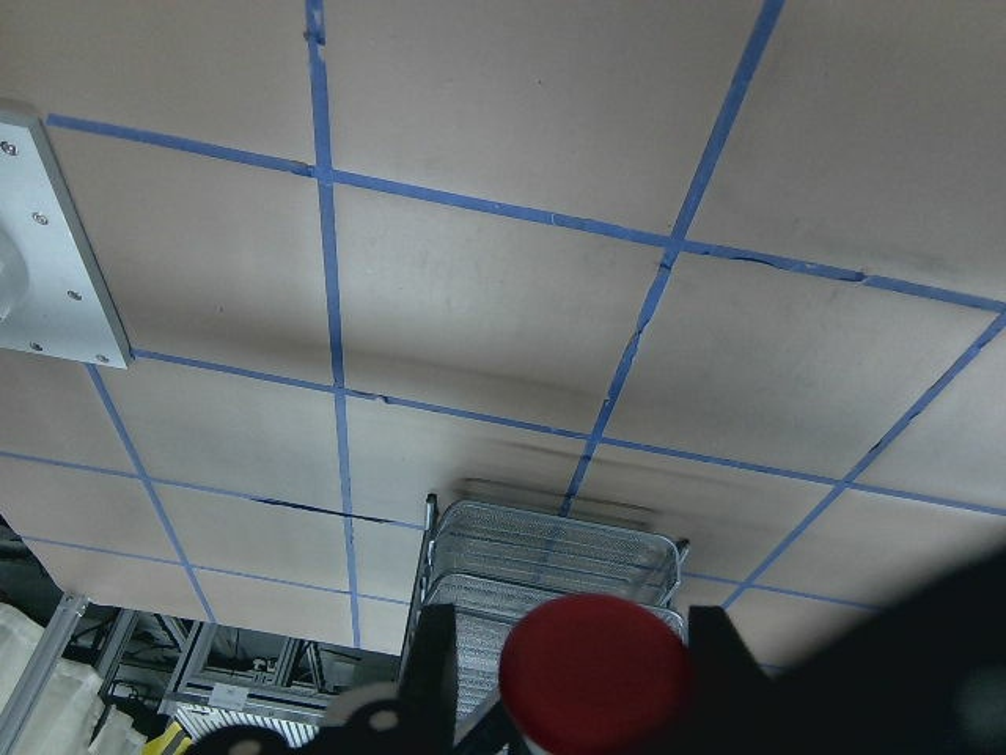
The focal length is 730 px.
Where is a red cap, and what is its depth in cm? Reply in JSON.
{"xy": [594, 672], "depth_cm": 13.1}
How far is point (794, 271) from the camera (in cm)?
49.9
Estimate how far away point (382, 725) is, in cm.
10.4
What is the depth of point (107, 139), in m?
0.484
